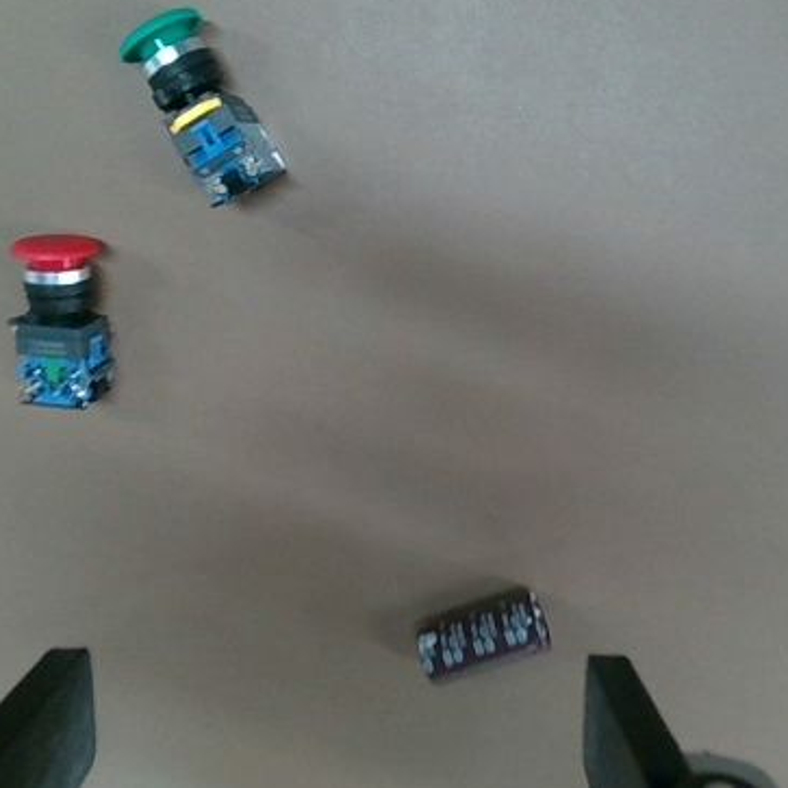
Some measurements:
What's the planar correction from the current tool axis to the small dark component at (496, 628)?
Move 5.9cm right and 9.4cm down.
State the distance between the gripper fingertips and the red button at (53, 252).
27.9cm away.
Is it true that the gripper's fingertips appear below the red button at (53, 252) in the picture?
Yes.
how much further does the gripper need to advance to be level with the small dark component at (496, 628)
23.7cm from the fingertips.
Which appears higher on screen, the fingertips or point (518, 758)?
The fingertips are higher in the image.
